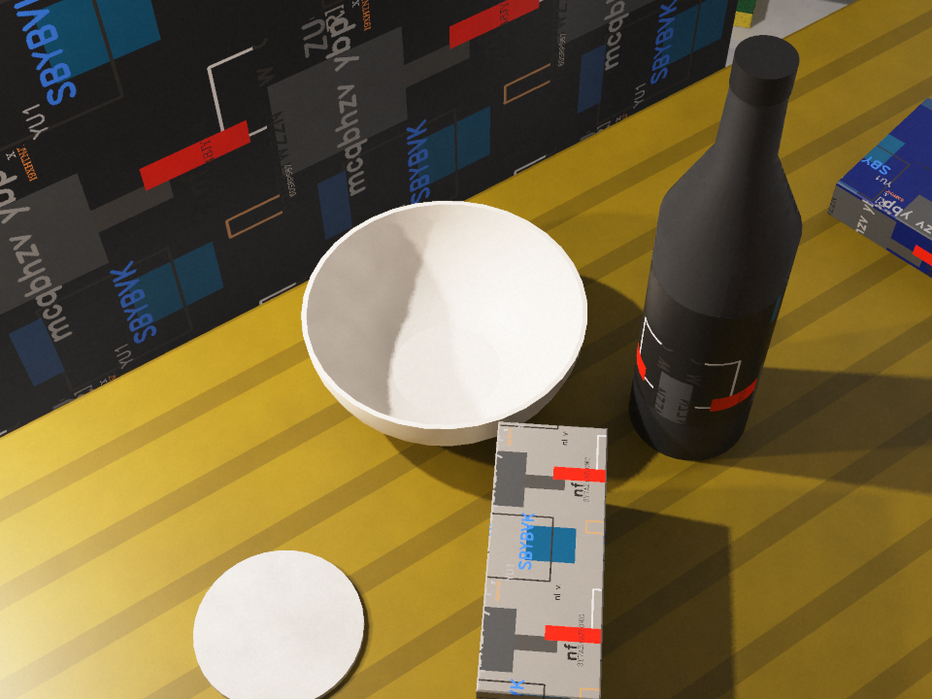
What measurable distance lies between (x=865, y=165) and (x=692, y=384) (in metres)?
0.269

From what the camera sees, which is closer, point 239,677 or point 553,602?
point 553,602

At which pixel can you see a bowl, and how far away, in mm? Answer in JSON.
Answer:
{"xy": [444, 321], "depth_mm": 909}

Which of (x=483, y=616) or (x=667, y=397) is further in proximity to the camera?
(x=667, y=397)

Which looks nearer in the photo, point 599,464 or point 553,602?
point 553,602

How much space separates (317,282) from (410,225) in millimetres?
79

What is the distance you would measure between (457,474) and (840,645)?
249 mm

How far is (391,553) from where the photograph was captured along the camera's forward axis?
2.671 ft

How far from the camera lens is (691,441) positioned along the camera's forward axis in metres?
0.831

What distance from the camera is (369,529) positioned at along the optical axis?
0.824 metres

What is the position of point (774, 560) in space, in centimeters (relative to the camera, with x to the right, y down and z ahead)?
(18.5, 12.6, 80.9)

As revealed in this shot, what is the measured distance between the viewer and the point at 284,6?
3.584 feet

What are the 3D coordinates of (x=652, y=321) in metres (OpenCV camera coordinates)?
(0.107, -0.016, 0.770)

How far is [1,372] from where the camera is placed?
3.933ft

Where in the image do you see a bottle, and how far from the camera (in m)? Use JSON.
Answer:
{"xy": [719, 269], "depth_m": 0.698}

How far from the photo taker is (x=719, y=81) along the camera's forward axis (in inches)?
41.25

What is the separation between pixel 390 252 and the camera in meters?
0.898

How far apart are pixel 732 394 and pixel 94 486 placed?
396mm

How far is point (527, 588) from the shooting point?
0.706m
